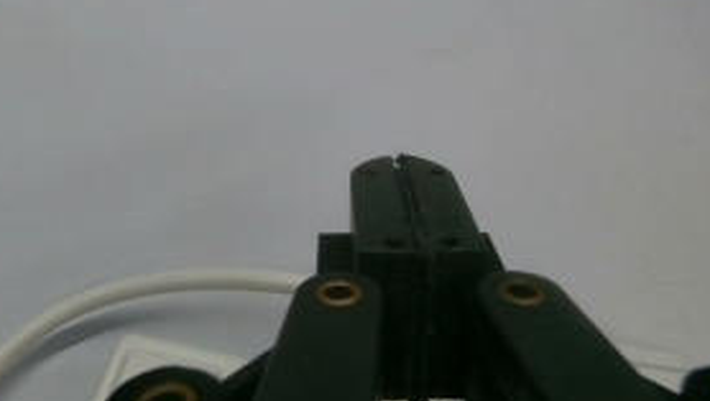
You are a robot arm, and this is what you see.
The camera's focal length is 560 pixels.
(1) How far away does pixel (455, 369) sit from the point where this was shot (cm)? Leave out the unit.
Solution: 8.2
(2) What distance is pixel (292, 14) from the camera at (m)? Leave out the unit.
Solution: 0.309
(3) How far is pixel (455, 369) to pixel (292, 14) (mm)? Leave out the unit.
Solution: 266
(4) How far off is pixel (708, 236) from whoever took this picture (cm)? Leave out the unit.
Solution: 26.6
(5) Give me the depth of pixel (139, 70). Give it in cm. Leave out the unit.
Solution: 26.4
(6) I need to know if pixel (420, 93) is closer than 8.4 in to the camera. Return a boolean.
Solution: false
